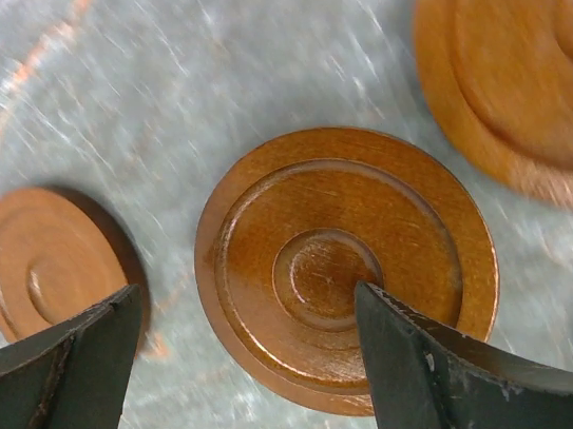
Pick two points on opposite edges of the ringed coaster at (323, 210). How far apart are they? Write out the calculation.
Actual span ≈ 10.9 cm
Opposite edges: (222, 341), (460, 185)
Apparent span = √((460 − 222)² + (341 − 185)²) = 285 px
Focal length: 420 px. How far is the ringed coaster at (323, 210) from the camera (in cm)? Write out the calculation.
Depth = focal length × actual span ÷ apparent span = 420 × 10.9 ÷ 285 = 16.1 cm
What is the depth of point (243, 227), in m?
0.159
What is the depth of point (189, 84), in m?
0.163
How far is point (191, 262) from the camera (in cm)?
18.4
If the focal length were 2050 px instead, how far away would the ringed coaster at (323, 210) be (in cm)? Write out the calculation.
Depth = focal length × actual span ÷ apparent span = 2050 × 10.9 ÷ 285 = 78.4 cm
